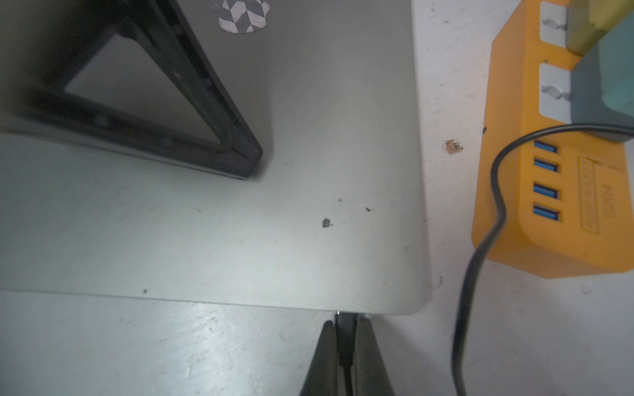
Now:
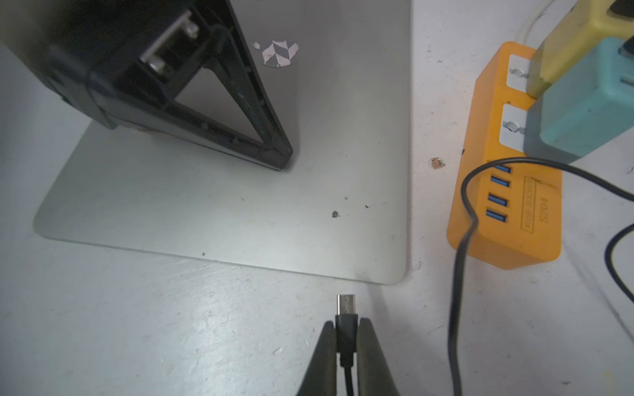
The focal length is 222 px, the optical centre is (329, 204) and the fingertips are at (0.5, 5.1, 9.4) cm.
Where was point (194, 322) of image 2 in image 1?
[140, 385]
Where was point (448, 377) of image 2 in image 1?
out of view
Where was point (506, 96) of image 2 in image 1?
[541, 53]
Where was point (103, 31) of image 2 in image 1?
out of view
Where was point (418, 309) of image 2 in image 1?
[443, 341]
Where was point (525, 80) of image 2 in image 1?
[563, 32]
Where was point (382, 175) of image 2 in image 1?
[385, 166]
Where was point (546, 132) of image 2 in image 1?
[612, 93]
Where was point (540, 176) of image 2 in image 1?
[597, 155]
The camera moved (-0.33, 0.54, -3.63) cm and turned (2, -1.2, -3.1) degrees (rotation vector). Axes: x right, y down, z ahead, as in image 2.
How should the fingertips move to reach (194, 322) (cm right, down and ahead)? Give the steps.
In image 1: (140, 385)
Lens distortion: small
Without the rotation = (140, 385) rotated by (-2, 1.2, 3.1) degrees = (133, 384)
Disparity in y = 384 − 322 = 62 px
Pixels from centre = 384 − 204 = 180 px
Depth = (focal length × move down − pixels from centre × move ahead) / disparity = (222 × 0.54 − 180 × (-3.63)) / 62 = (119.88 − (-653.4)) / 62 = 773.28 / 62 = 12.5 cm
Right of the camera ≈ -7.6 cm
Down from the camera ≈ 6.2 cm
From the fingertips = (right, down, depth) − fingertips = (-7.6, 6.2, 12.5) − (0.5, 5.1, 9.4) = (-8.1, 1.1, 3.1) cm
Would the fingertips close on that exact spot? no
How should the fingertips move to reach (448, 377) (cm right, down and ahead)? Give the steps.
In image 1: out of view, so can't triangulate
Depth ≈ 12.4 cm
Right of the camera ≈ 6.6 cm
Down from the camera ≈ 9.0 cm
From the fingertips = (right, down, depth) − fingertips = (6.6, 9.0, 12.4) − (0.5, 5.1, 9.4) = (6.1, 3.9, 3.0) cm
Would the fingertips close on that exact spot? no
